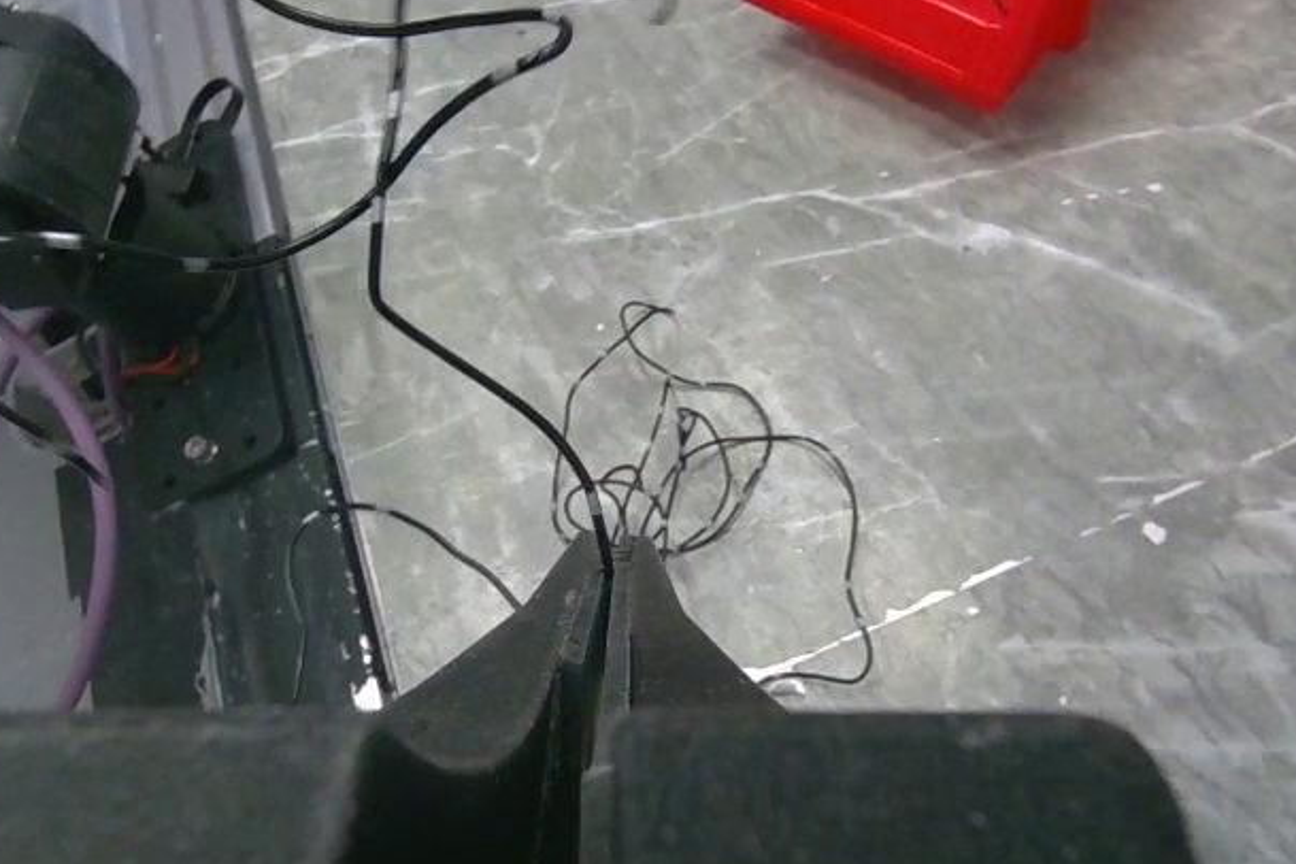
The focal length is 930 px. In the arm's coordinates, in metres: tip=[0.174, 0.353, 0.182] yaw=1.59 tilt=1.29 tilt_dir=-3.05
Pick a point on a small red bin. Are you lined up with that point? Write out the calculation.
Small red bin: pixel (954, 5)
Spot straight below the gripper: (772, 698)
Gap right in the picture ≈ 0.085 m
Gap up in the picture ≈ 0.227 m
Picture right, in the arm's axes = (cos(yaw), sin(yaw)) = (cos(1.59), sin(1.59)) = (-0.019, 1.000)
Picture up, in the arm's axes = (-sin(yaw), cos(yaw)) = (-1.000, -0.019)
Move = gap right × picture right + gap up × picture up = 0.085 × (-0.019, 1.000) + 0.227 × (-1.000, -0.019) = (-0.229, 0.081) m
New position = tip + move = (0.174, 0.353) + (-0.229, 0.081) = (-0.055, 0.434) m
Length of the move = √((-0.229)² + 0.081²) = 0.243 m
Lined up (within 0.02 m)? 0.243 ≥ 0.02, so no
